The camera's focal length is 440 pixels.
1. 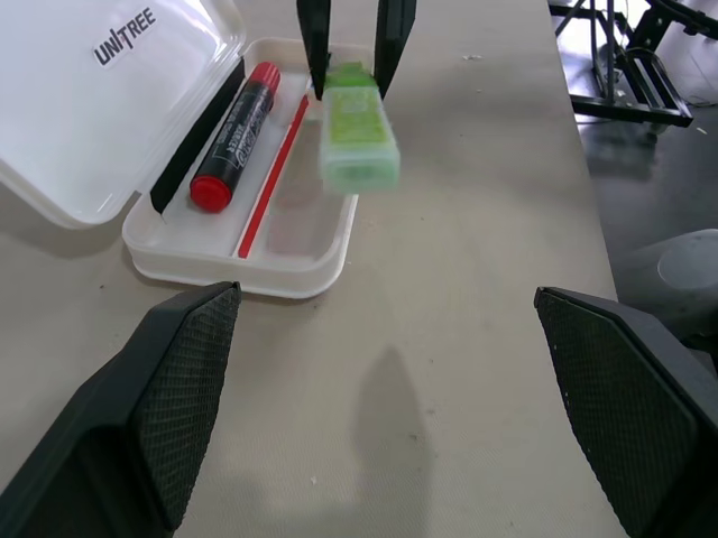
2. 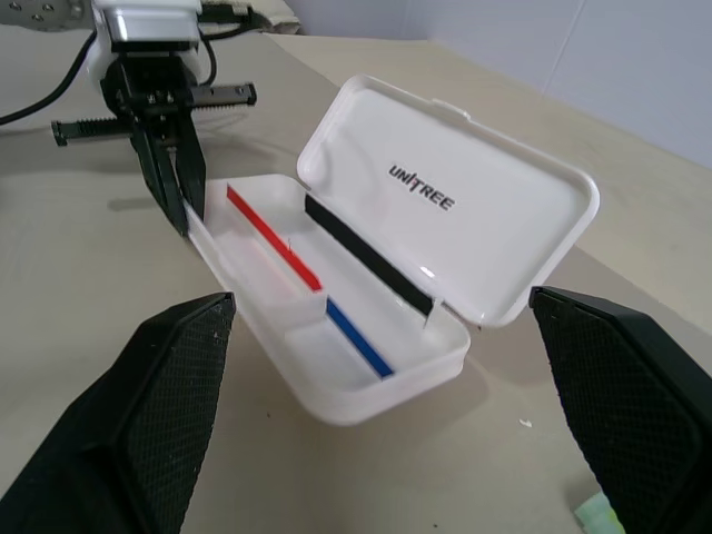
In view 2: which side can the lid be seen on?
Right
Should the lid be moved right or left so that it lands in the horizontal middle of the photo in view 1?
Right
